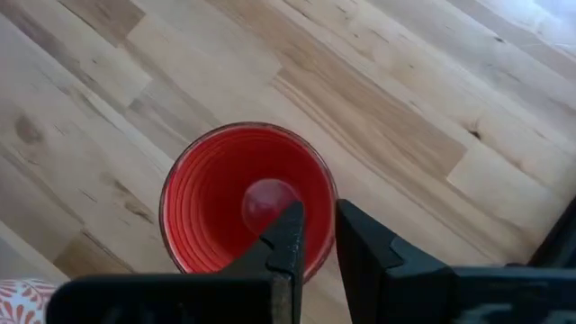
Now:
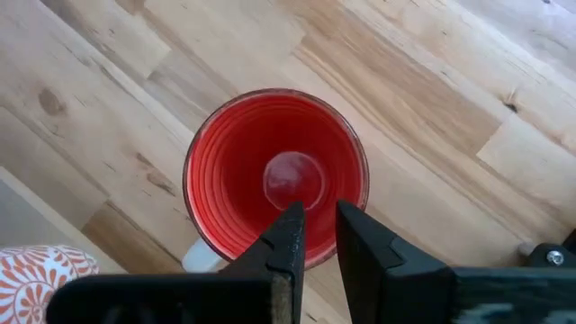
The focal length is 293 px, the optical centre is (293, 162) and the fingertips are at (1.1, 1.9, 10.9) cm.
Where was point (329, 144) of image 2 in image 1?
[302, 173]
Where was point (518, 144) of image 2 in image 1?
[483, 169]
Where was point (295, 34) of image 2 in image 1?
[273, 66]
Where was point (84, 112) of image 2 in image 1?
[62, 139]
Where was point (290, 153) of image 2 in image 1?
[269, 180]
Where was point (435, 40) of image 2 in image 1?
[403, 72]
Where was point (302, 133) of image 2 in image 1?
[280, 162]
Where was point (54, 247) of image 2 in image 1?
[22, 281]
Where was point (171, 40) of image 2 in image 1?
[153, 70]
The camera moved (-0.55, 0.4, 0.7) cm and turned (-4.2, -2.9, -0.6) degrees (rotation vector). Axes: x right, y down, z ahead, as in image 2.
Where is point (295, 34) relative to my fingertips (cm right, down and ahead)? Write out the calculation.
In image 1: (273, 66)
Lens distortion: small
Corrected for the turn = (273, 66) rotated by (4.2, 2.9, 0.6) degrees = (289, 42)
Shift in y = 42 − 34 = 8 px, too small to triangulate
Depth ≈ 24.9 cm
Right of the camera = (x − centre x) × depth / focal length = (295 − 293) × 24.9 / 293 = 0.2 cm
Down from the camera = (y − centre y) × depth / focal length = (34 − 162) × 24.9 / 293 = -10.9 cm
Offset = (right, down, depth) − fingertips = (0.2, -10.9, 24.9) − (1.1, 1.9, 10.9) = (-0.9, -12.8, 14.0) cm
Is that point where the fingertips would close? no
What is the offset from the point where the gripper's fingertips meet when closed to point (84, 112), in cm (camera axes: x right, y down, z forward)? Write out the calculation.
In image 1: (62, 139)
Lens distortion: small
Corrected for the turn = (62, 139) rotated by (4.2, 2.9, 0.6) degrees = (84, 116)
Shift in y = 116 − 112 = 4 px, too small to triangulate
Depth ≈ 26.2 cm
Right of the camera ≈ -19.0 cm
Down from the camera ≈ -4.5 cm
Offset = (right, down, depth) − fingertips = (-19.0, -4.5, 26.2) − (1.1, 1.9, 10.9) = (-20.1, -6.4, 15.3) cm
Is that point where the fingertips would close? no
